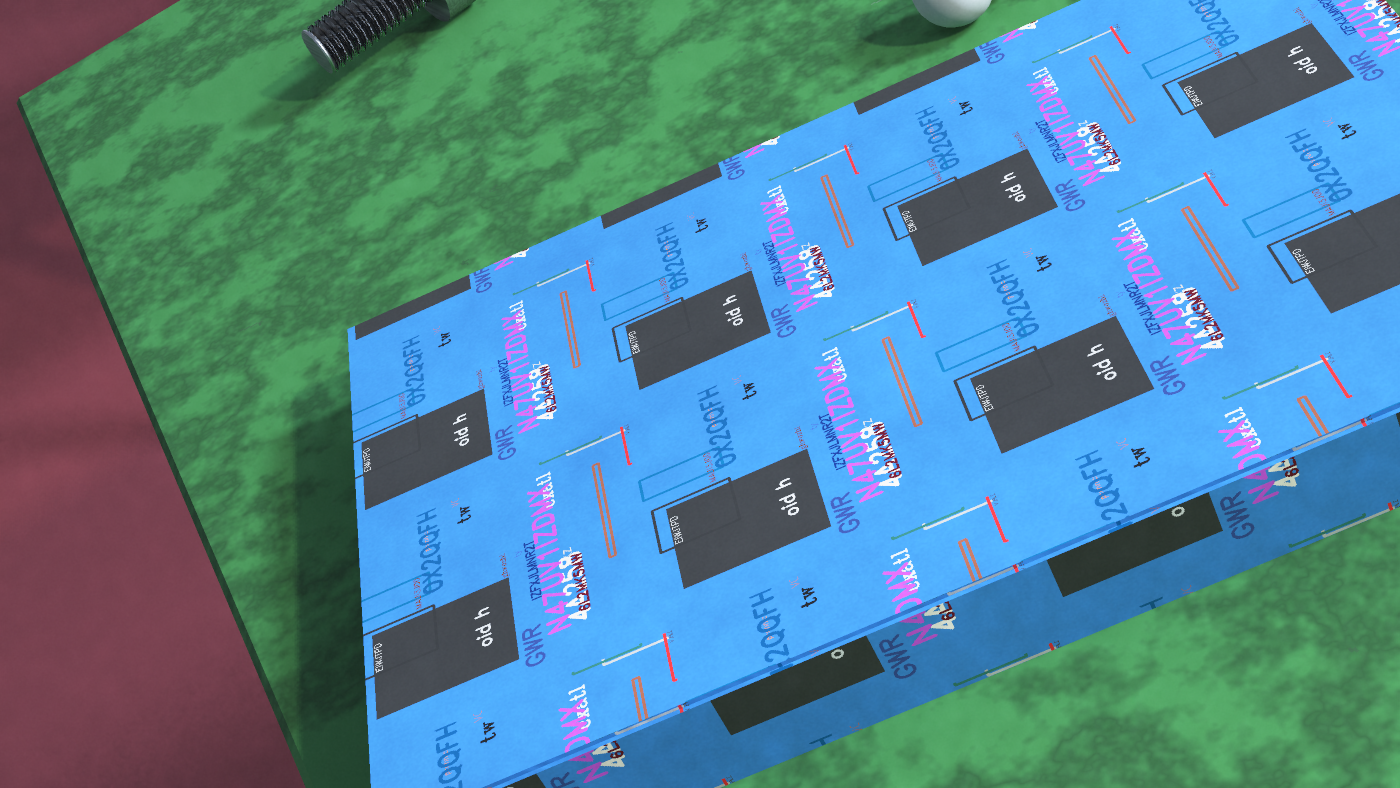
Input: I need the actual distance from pixel x=382, y=364 to pixel x=1135, y=0, not the on-screen one. Use mm. A rough figure will do. Number only.
Output: 189
Input: Given pixel x=979, y=18 and pixel x=824, y=531, return the one farther from the camera.
Output: pixel x=979, y=18
Input: Estimate how far from the lens pixel x=873, y=686 is. Use mm. A rough figure will do. Number only.
Output: 416
Input: Can you tell how far pixel x=1151, y=541 is from the camera in mm? A rough figure will do. Number only.
Output: 406
Input: between pixel x=473, y=734 and pixel x=1135, y=0 which is further from camera
Output: pixel x=1135, y=0
